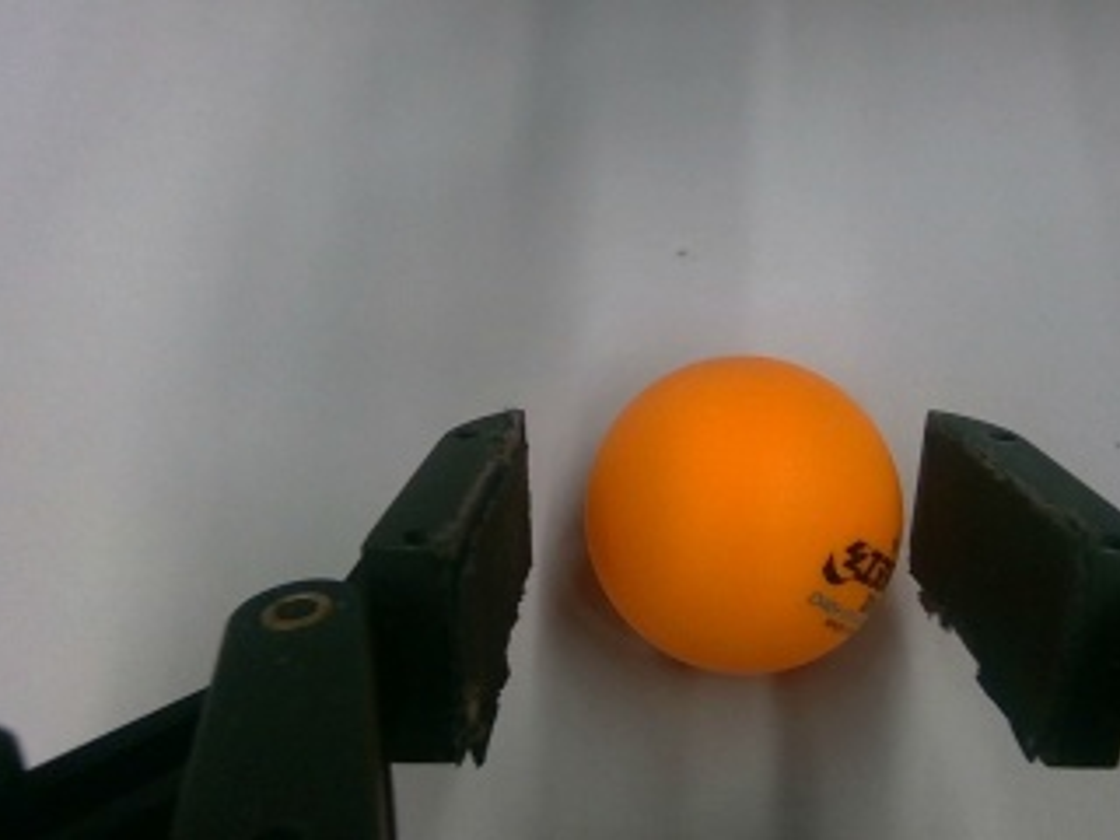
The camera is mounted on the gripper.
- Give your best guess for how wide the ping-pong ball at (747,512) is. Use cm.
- Approx. 3.8 cm.
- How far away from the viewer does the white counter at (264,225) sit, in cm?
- Approx. 13.9 cm.
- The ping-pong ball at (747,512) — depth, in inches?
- Approx. 3.3 in.
